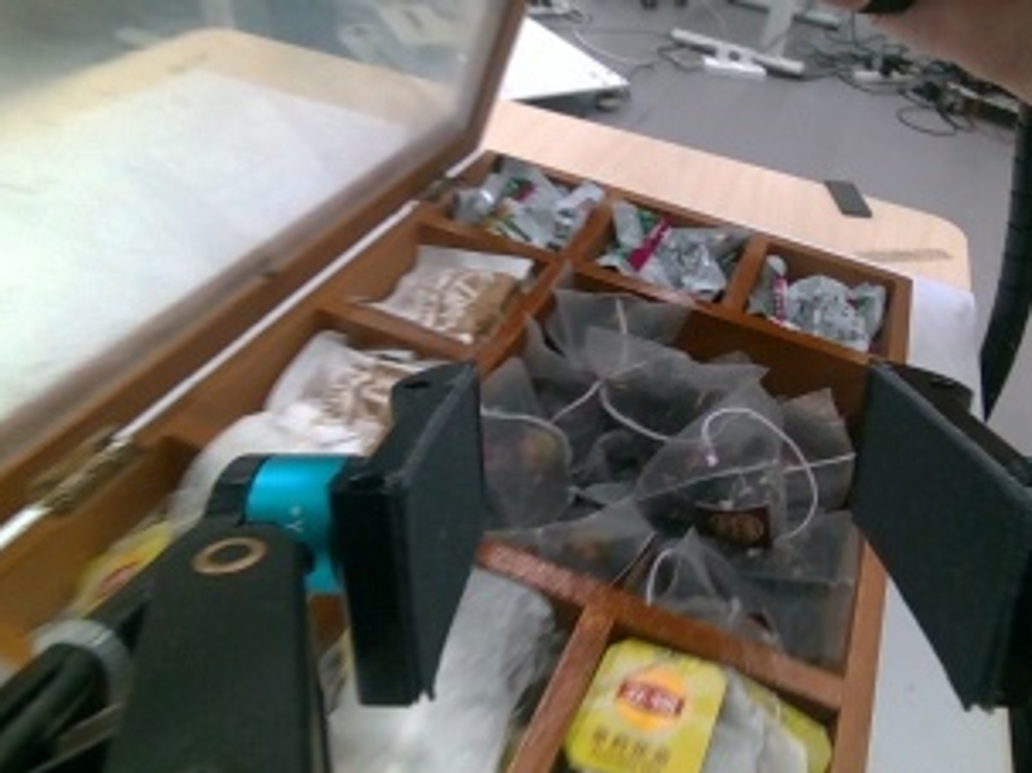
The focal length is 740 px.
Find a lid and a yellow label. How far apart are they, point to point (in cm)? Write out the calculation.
Lid: pixel (137, 209), depth ≈ 16.4 cm
Yellow label: pixel (645, 723), depth ≈ 15.4 cm
Gap across the image ≈ 15.8 cm
Depth gap = 16.4 - 15.4 = 1.0 cm
Straight-line distance = √(gap across the image² + depth gap²) = √(15.8² + 1.0²) = 15.8 cm
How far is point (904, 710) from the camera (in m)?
0.222
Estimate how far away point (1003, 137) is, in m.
2.375
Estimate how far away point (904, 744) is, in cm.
21.4
